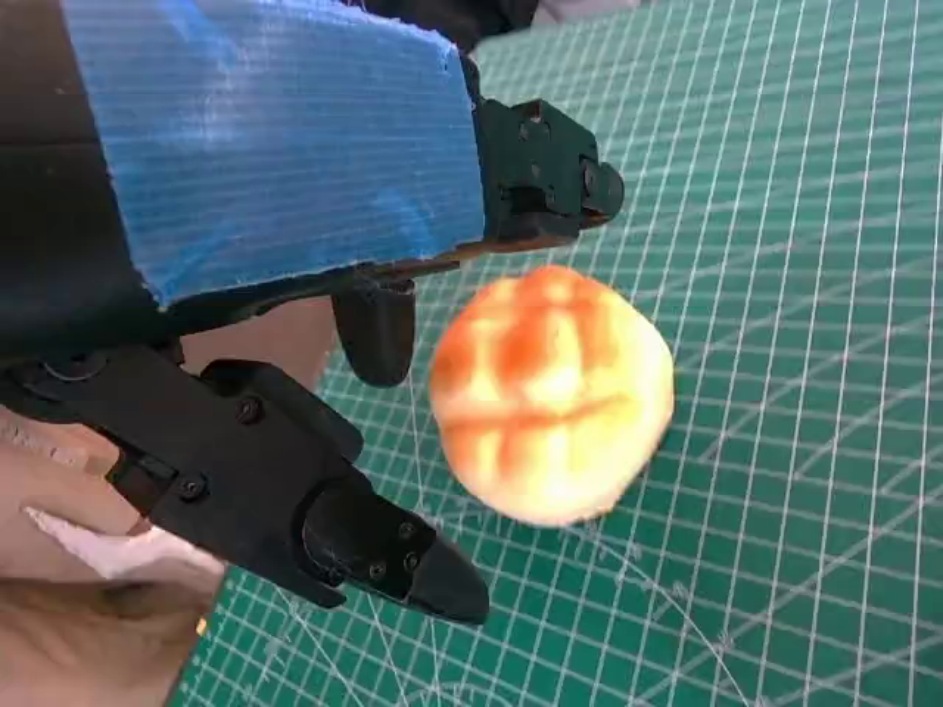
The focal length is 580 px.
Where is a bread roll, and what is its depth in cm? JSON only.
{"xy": [553, 392], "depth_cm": 15.5}
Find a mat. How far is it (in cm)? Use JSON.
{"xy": [794, 293], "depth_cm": 18.2}
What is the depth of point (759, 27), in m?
0.246
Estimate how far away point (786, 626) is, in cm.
14.2
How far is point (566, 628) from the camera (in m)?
0.166
